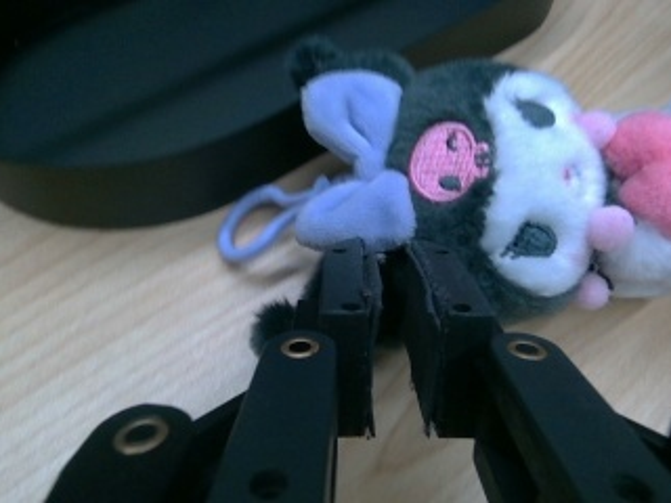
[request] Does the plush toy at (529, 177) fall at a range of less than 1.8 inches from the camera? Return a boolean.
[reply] False
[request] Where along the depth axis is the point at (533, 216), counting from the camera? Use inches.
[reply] Close to 3.6 inches.
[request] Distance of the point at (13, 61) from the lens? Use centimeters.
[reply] It's 20.0 centimeters away.
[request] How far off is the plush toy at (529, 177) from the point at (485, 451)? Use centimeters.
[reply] It comes to 5.2 centimeters.
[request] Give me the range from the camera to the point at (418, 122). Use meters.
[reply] Somewhere near 0.099 meters.
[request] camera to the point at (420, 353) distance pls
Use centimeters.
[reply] Somewhere near 8.4 centimeters.
